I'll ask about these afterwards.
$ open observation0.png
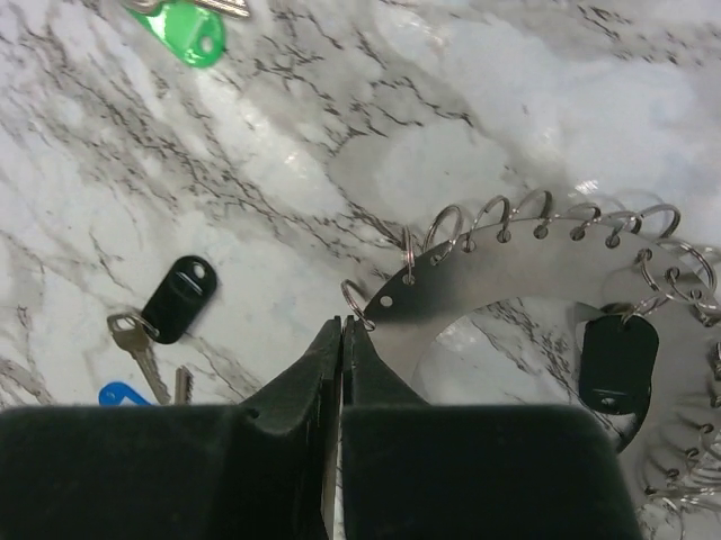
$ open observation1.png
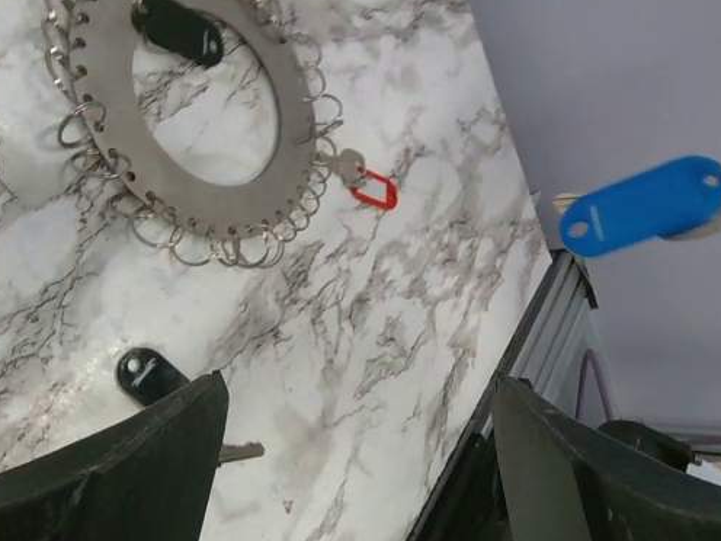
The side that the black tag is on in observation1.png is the left.
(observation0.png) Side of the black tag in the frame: right.
